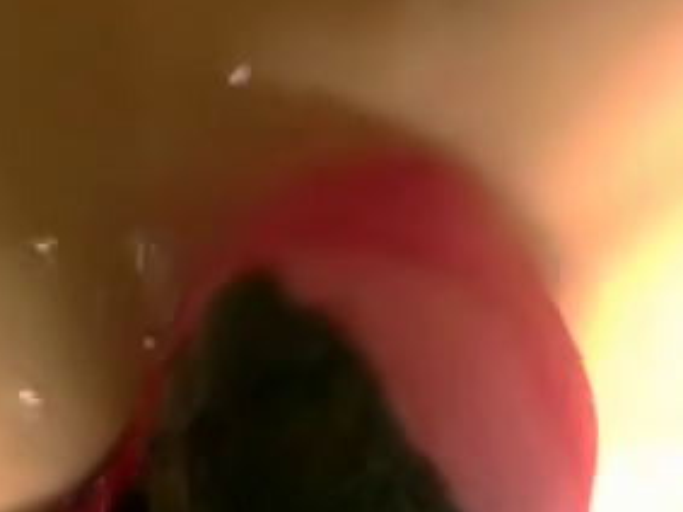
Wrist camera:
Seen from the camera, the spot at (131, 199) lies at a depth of 6.9 cm.
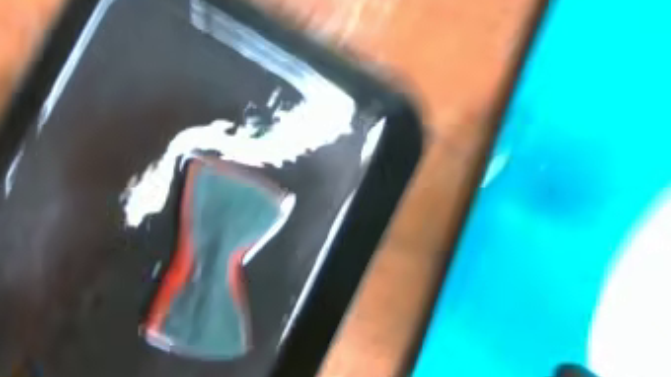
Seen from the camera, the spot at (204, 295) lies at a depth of 33.1 cm.
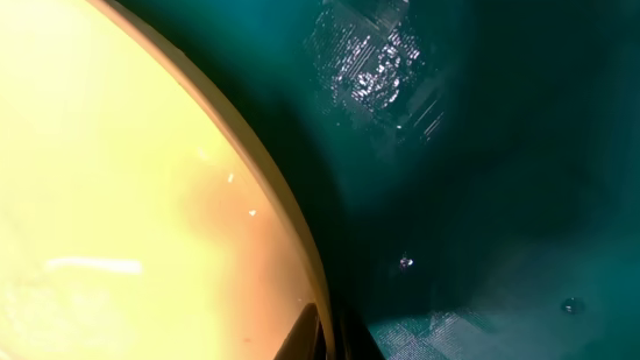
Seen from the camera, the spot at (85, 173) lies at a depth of 10.5 cm.
